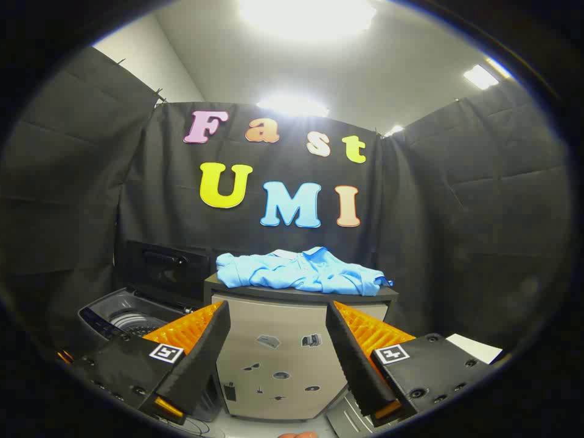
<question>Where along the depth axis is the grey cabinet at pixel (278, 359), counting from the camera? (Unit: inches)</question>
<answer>Approx. 13.6 in.</answer>
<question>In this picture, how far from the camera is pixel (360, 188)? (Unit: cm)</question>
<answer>Approx. 128.2 cm.</answer>
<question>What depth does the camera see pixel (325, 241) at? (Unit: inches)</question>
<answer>Approx. 46.7 in.</answer>
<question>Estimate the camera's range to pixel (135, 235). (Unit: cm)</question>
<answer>Approx. 87.8 cm.</answer>
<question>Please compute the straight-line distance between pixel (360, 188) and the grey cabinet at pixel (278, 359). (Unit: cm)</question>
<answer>Approx. 121.8 cm.</answer>
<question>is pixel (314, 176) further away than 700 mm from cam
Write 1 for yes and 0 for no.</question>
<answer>1</answer>
